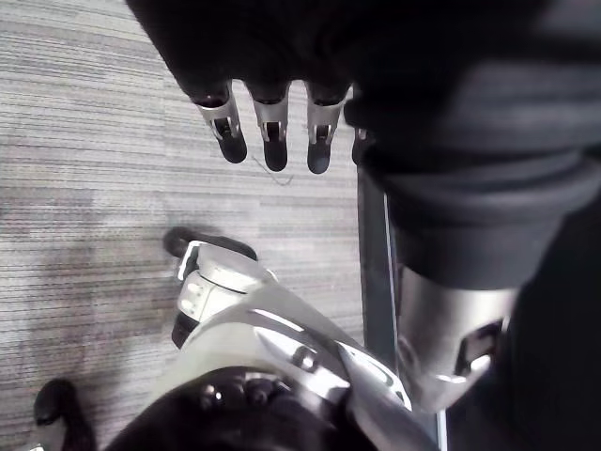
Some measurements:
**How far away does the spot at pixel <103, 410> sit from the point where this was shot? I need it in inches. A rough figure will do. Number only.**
20

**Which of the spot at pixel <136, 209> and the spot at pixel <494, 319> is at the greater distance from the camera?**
spot at pixel <136, 209>

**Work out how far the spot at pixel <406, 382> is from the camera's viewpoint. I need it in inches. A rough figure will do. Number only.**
4

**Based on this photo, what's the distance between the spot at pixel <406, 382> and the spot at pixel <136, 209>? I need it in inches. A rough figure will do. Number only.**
23

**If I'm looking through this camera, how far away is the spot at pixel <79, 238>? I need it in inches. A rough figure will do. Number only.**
20

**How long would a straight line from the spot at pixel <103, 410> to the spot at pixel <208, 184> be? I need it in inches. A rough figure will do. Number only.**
18

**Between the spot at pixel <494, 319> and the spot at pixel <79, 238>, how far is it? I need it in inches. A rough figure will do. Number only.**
25

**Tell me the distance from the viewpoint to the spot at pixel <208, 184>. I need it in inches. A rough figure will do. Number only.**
24

